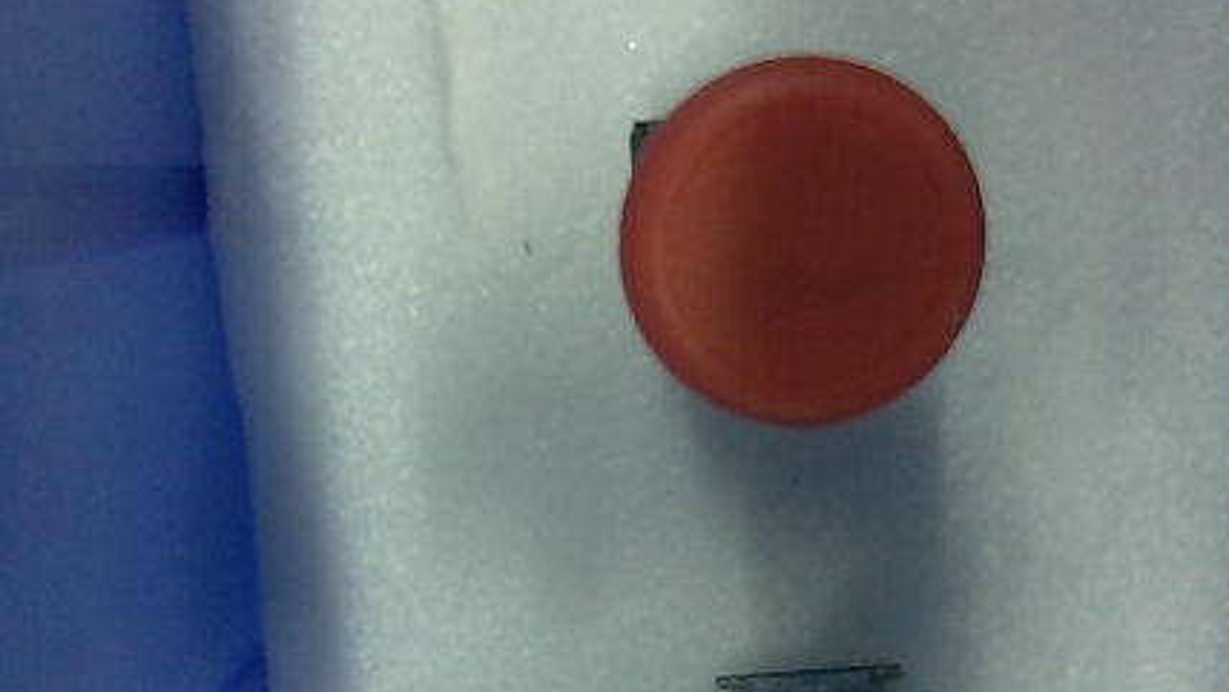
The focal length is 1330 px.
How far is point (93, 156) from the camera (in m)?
0.178
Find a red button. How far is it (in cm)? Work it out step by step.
Location: (802, 219)
Opposite edges: (802, 58), (802, 423)
Size in the image = 423 - 58 = 365 px
Physical size ~ 3.7 cm
Distance = focal length * physical size / size in the image = 1330 * 3.7 / 365 = 13.5 cm
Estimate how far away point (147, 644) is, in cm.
18.8
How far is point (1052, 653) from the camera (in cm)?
22.7
